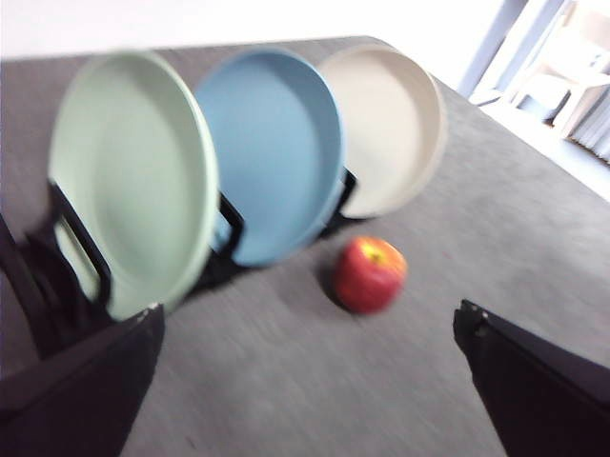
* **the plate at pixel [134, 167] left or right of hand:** left
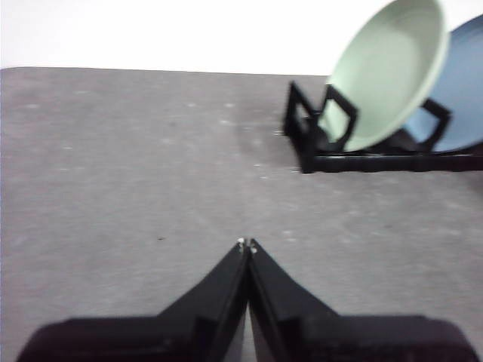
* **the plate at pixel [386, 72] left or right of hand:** right
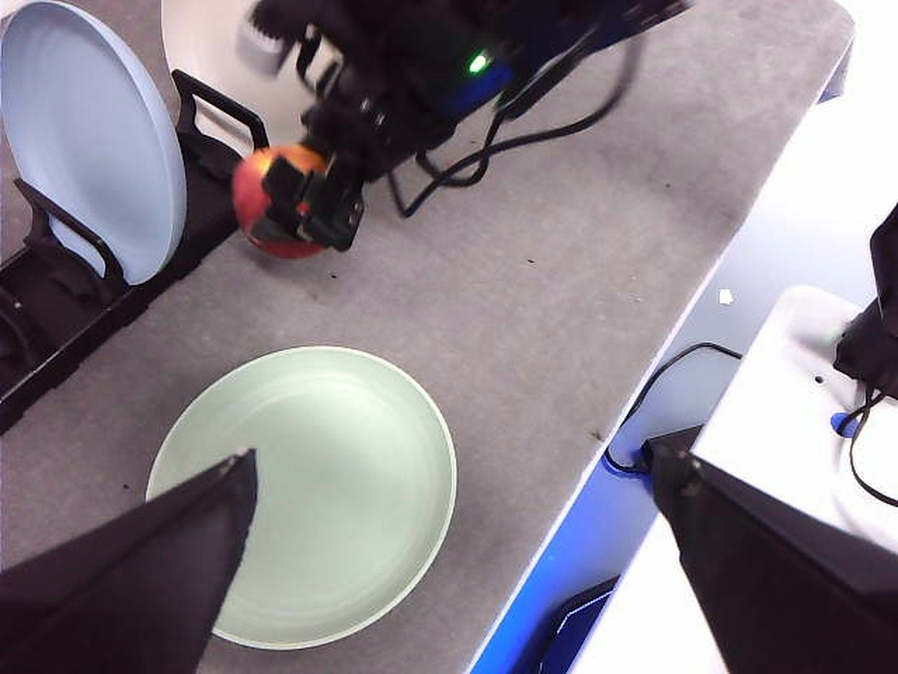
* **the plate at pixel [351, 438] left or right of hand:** left
